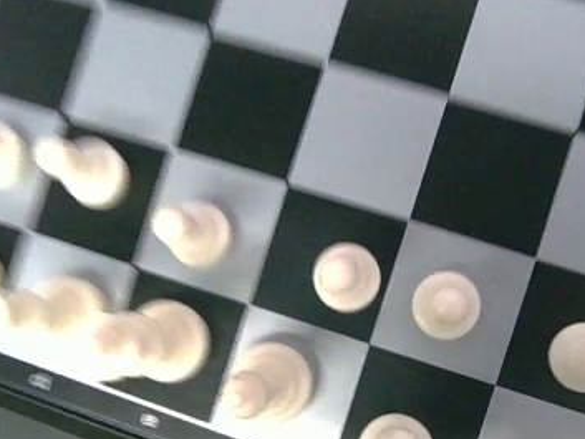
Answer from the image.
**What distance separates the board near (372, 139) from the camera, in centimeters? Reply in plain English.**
It's about 16.1 centimetres away.

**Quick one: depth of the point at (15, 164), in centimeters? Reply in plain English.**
18.0 centimetres, roughly.

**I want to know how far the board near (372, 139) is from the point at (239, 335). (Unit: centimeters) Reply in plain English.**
The distance is about 5.8 centimetres.

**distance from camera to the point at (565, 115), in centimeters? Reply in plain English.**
Depth: 15.3 centimetres.

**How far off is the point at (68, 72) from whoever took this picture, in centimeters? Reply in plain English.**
18.1 centimetres, roughly.

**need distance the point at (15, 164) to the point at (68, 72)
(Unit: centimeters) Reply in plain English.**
Roughly 2.8 centimetres.

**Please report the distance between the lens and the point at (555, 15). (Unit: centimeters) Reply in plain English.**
About 15.7 centimetres.

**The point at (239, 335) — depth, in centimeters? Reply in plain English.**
16.1 centimetres from the camera.

